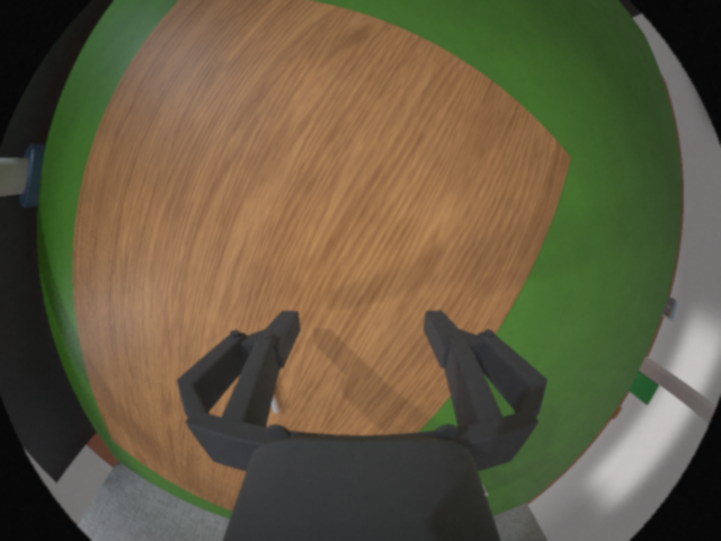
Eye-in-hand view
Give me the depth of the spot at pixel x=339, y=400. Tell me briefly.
I'd estimate 14.9 cm.
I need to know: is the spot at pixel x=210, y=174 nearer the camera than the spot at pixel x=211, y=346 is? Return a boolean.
True
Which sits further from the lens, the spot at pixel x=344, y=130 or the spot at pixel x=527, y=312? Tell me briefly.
The spot at pixel x=527, y=312 sits farther back.
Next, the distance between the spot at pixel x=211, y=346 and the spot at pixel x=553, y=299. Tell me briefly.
Roughly 26.0 cm.
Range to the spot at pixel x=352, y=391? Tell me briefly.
Depth: 14.8 cm.
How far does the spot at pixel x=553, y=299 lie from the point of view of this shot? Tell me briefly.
Looks like 14.6 cm.
